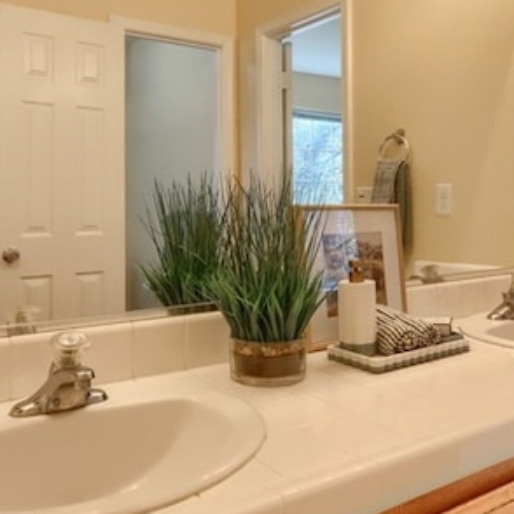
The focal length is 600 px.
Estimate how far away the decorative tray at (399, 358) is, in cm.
119.4
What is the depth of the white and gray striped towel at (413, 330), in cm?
122.6
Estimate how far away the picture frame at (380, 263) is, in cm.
141.3
